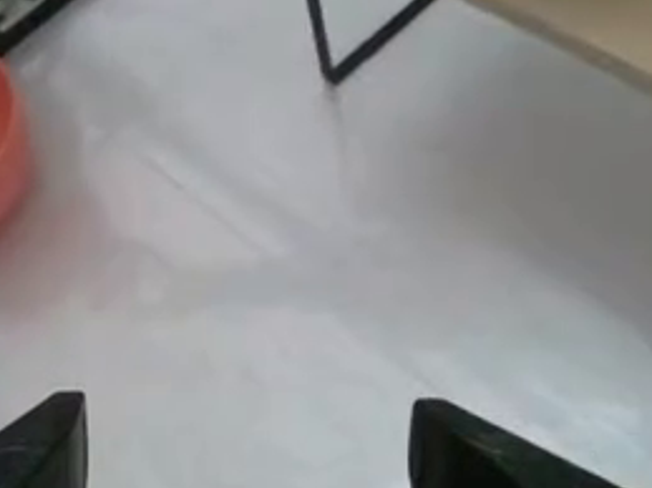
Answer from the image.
The spot at (64,376) — depth, in cm?
50.0
I want to know how far the spot at (227,252) is from the camera. Use cm.
53.1
Is the gap between the camera and the spot at (499,416) smaller than 21 cm? Yes or no?
No
Of the spot at (378,61) and the spot at (162,446), which sits deeper in the scene?
spot at (378,61)
What's the camera depth reading for the spot at (348,104), in cm?
57.9
